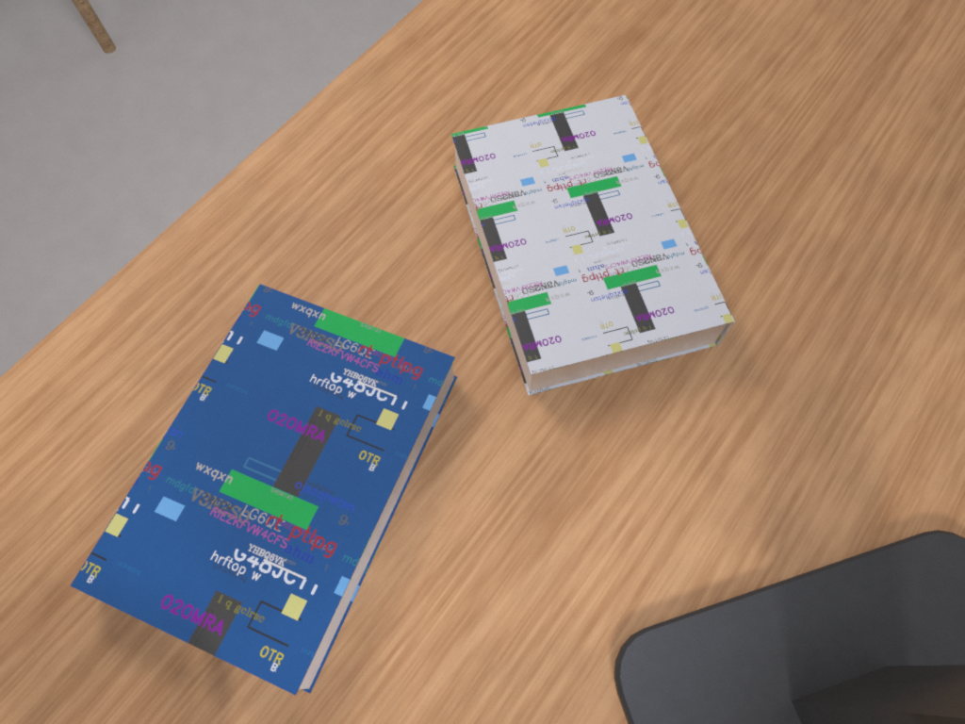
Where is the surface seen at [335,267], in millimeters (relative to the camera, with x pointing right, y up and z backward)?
(-101, 65, -474)

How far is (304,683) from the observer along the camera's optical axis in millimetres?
354

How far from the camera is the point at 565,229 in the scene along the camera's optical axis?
17.46 inches

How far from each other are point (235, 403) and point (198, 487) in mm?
52

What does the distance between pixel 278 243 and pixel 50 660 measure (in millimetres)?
282

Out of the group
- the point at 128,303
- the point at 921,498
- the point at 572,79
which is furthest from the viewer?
the point at 572,79

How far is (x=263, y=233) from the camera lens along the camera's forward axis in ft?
1.594

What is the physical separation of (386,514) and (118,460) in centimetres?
17.1

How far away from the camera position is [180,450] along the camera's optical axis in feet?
1.279

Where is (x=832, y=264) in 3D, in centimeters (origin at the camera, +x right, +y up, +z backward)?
(23.8, 6.6, -47.0)

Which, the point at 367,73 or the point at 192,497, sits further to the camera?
the point at 367,73

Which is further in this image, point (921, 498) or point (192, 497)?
point (921, 498)

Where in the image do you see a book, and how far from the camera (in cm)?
[585, 244], 43.9 cm

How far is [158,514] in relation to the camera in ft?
1.231

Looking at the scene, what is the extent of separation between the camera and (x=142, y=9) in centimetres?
158.1

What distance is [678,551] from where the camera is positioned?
0.394 m

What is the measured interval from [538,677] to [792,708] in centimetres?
12.9

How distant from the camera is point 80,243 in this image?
52.06 inches
